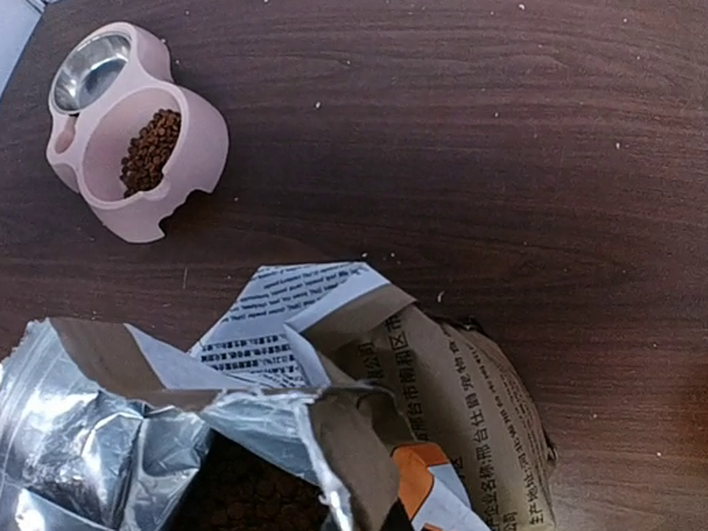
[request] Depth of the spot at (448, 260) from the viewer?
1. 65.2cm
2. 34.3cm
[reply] 2
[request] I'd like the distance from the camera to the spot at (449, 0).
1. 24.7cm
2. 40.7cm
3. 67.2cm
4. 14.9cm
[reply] 2
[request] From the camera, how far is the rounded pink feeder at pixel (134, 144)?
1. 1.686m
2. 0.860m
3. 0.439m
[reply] 3
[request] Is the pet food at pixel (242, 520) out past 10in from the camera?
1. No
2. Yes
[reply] 1
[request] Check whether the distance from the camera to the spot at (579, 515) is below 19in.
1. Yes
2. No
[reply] 1
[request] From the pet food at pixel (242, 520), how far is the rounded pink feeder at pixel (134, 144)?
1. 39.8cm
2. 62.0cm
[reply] 1
